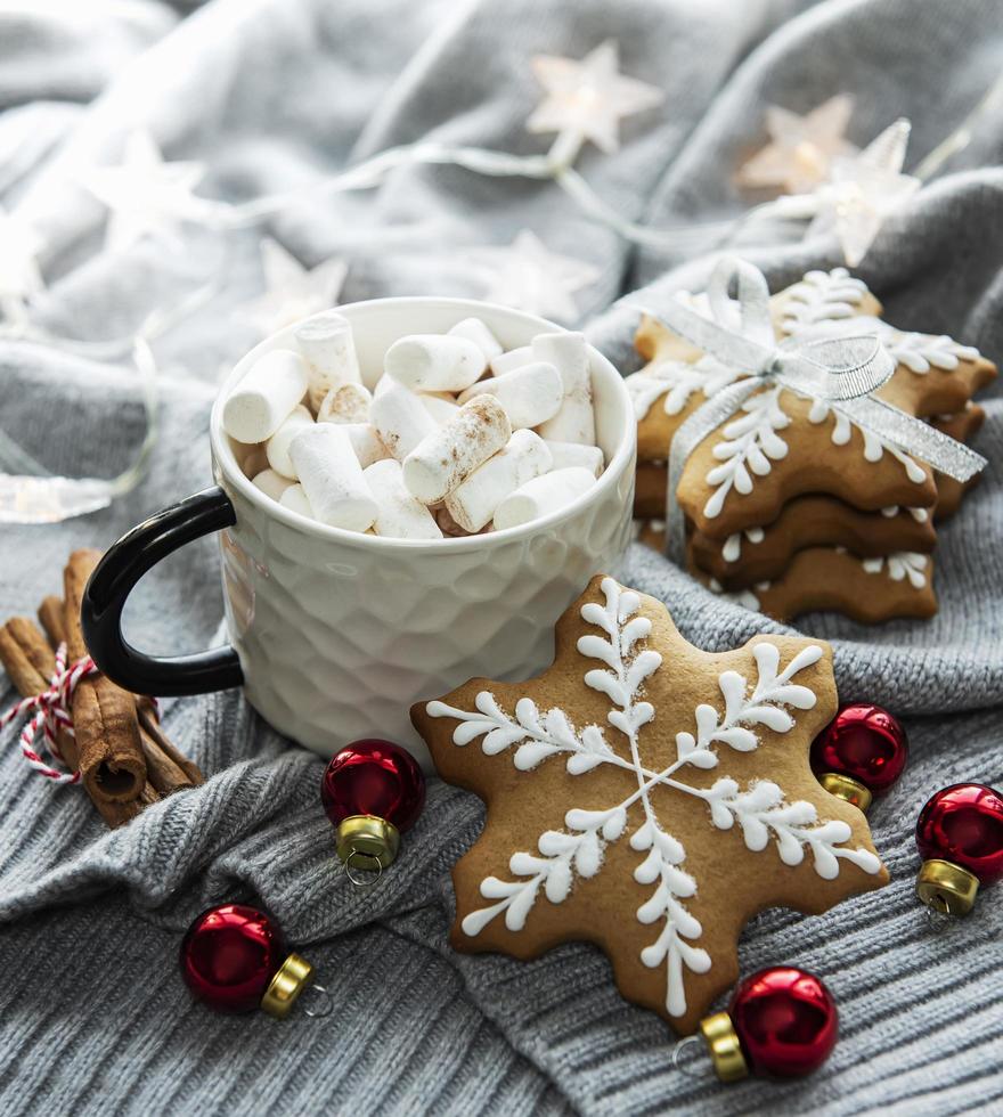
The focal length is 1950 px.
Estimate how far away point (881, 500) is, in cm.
45.2
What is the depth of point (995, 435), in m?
0.505
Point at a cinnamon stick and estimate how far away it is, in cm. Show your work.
Pixel: (102, 708)
Endpoints: (74, 551), (120, 801)
Size in pixels = sqrt((120 - 74)^2 + (801 - 551)^2) = 254 px
True size ≈ 5.7 cm
Depth = focal length * true size / size in pixels = 1950 * 5.7 / 254 = 43.8 cm
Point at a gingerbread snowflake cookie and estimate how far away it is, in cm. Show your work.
Pixel: (647, 799)
Endpoints: (439, 772), (866, 823)
Size in pixels = sqrt((866 - 439)^2 + (823 - 772)^2) = 430 px
True size ≈ 8.7 cm
Depth = focal length * true size / size in pixels = 1950 * 8.7 / 430 = 39.5 cm
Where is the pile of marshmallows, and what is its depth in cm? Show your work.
Pixel: (421, 431)
Endpoints: (226, 427), (592, 431)
Size in pixels = sqrt((592 - 226)^2 + (431 - 427)^2) = 366 px
True size ≈ 7.8 cm
Depth = focal length * true size / size in pixels = 1950 * 7.8 / 366 = 41.6 cm
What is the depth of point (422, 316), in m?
0.448
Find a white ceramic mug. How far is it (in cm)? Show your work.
Pixel: (370, 589)
Endpoints: (102, 667), (630, 475)
Size in pixels = sqrt((630 - 102)^2 + (667 - 475)^2) = 562 px
True size ≈ 11.7 cm
Depth = focal length * true size / size in pixels = 1950 * 11.7 / 562 = 40.6 cm
